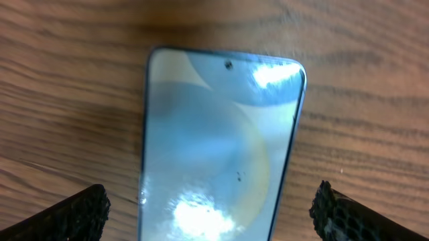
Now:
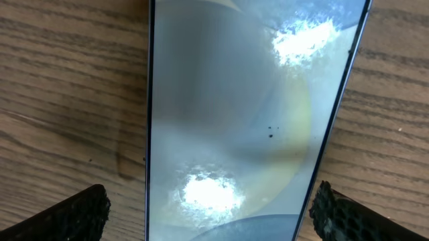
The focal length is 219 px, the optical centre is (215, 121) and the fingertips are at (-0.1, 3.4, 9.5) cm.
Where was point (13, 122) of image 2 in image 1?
[27, 169]
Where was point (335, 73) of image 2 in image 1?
[285, 134]
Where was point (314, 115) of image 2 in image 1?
[271, 164]
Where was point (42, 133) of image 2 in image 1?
[51, 178]
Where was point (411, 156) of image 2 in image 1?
[353, 191]
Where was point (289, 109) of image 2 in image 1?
[252, 159]
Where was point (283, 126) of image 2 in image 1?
[249, 172]
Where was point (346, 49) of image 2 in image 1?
[291, 117]
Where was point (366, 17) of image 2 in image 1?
[303, 94]
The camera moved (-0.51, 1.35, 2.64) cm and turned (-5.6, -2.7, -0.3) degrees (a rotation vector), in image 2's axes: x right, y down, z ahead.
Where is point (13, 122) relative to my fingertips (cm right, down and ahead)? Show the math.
Match in image 1: (27, 169)
Lens distortion: small
Corrected for the turn = (27, 169) rotated by (5.6, 2.7, 0.3) degrees = (47, 145)
Parallax in x = 47 - 13 = 34 px
Pixels from centre = 47 - 215 = -168 px
Depth = (focal length * move right - pixels from centre * move ahead) / parallax = (219 * (-0.51) - (-168) * 2.64) / 34 = (-111.69 - (-443.52)) / 34 = 331.83 / 34 = 9.8 cm
Right of the camera = (x - centre x) * depth / focal length = (13 - 215) * 9.8 / 219 = -9.0 cm
Down from the camera = (y - centre y) * depth / focal length = (122 - 121) * 9.8 / 219 = 0.0 cm
From the fingertips = (right, down, depth) - fingertips = (-9.0, 0.0, 9.8) - (-0.1, 3.4, 9.5) = (-8.9, -3.4, 0.3) cm
If I closed now, would that point be between the fingertips? no
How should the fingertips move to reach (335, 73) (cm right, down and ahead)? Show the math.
Match in image 1: (285, 134)
Lens distortion: small
Corrected for the turn = (285, 134) rotated by (5.6, 2.7, 0.3) degrees = (296, 113)
Parallax in y = 113 - 73 = 40 px
Pixels from centre = 113 - 121 = -8 px
Depth = (focal length * move down - pixels from centre * move ahead) / parallax = (219 * 1.35 - (-8) * 2.64) / 40 = (295.65 - (-21.12)) / 40 = 316.77 / 40 = 7.9 cm
Right of the camera = (x - centre x) * depth / focal length = (335 - 215) * 7.9 / 219 = 4.3 cm
Down from the camera = (y - centre y) * depth / focal length = (73 - 121) * 7.9 / 219 = -1.7 cm
From the fingertips = (right, down, depth) - fingertips = (4.3, -1.7, 7.9) - (-0.1, 3.4, 9.5) = (4.4, -5.1, -1.6) cm
If I closed now, would that point be between the fingertips? no
